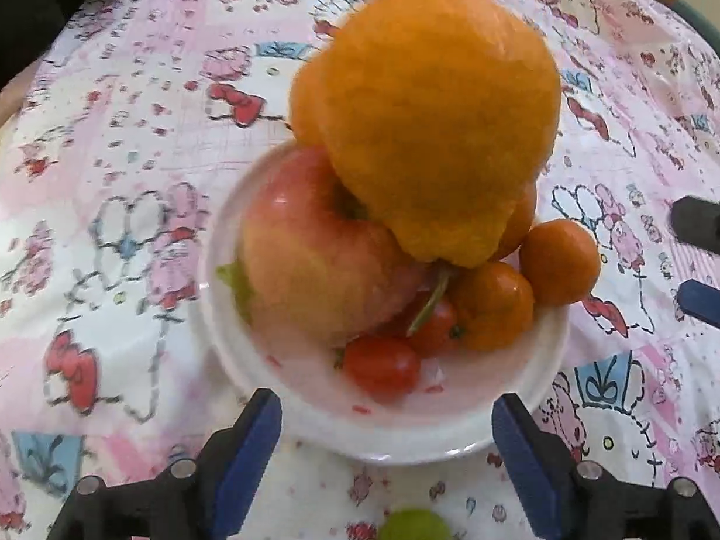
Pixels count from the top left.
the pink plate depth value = 158 millimetres.
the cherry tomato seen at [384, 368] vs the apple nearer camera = The apple.
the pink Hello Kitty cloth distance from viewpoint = 128 millimetres.
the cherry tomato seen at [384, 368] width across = 34 millimetres.
